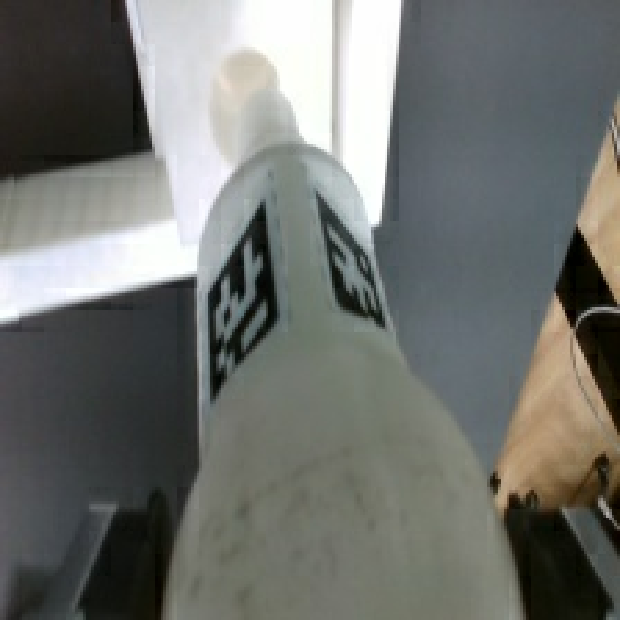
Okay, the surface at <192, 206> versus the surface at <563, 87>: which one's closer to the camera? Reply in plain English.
The surface at <192, 206>, it seems.

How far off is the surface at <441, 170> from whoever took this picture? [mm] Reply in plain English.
It's about 255mm away.

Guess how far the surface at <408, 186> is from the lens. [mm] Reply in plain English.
Somewhere near 255mm.

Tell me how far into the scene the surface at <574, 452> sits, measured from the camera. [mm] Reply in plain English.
The depth is 2421mm.

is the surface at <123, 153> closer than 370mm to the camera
Yes

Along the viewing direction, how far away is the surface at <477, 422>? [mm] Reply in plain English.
Somewhere near 386mm.

